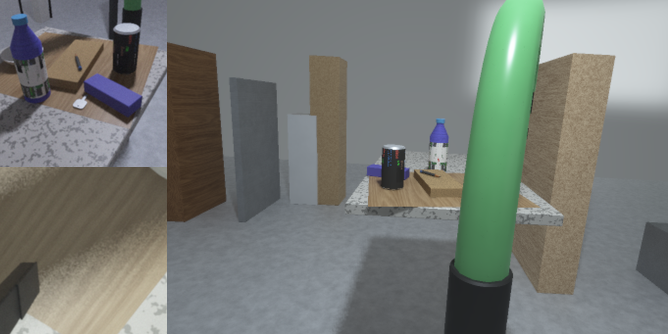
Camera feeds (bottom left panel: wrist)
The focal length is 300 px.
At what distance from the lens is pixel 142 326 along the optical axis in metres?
0.255

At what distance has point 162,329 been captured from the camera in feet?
0.836

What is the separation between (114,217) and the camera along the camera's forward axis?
0.232 meters

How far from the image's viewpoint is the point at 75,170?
22.5cm

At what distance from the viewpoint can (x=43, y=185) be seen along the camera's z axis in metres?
0.230

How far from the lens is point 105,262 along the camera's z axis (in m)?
0.243

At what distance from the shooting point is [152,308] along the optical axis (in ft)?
0.821
